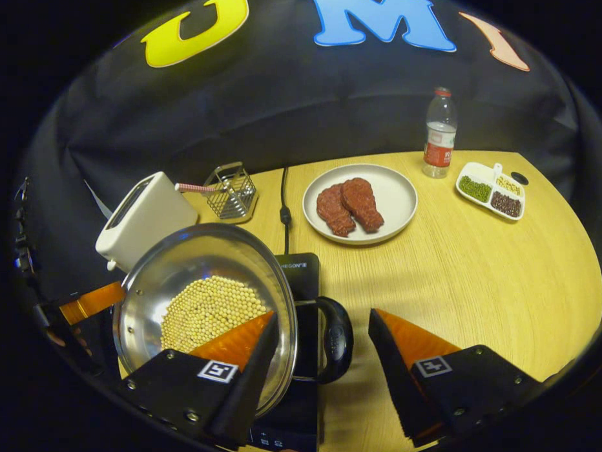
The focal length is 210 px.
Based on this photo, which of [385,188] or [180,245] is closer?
[180,245]

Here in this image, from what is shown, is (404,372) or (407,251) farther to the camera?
(407,251)

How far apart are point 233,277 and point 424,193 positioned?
37.2cm

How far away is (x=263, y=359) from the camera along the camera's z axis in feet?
0.29

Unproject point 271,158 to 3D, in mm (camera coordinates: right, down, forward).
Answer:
(-80, -202, 516)

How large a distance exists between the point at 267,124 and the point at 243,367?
1.649ft

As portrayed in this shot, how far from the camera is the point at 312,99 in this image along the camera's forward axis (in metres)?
0.38

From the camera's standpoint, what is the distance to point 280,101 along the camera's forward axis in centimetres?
38.5

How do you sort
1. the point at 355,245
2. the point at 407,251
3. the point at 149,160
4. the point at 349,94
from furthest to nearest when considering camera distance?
the point at 149,160
the point at 349,94
the point at 355,245
the point at 407,251

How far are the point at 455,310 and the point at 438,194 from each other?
0.832ft

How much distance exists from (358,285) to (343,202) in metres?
0.16

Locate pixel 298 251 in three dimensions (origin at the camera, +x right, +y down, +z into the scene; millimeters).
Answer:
(-4, 48, 343)

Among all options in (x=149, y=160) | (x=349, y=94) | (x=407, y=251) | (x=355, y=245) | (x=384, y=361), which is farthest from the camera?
(x=149, y=160)

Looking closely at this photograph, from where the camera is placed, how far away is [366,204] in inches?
13.48

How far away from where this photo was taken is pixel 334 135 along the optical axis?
0.46m

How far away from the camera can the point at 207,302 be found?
0.672ft

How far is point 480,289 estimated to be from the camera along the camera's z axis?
19.6 centimetres

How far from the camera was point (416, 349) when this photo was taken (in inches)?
3.05

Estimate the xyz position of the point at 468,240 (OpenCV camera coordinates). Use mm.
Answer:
(271, 25, 255)

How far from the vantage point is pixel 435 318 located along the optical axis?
201 mm

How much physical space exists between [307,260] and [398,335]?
0.541ft

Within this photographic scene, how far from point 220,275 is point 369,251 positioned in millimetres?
217

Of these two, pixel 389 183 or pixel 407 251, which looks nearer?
pixel 407 251
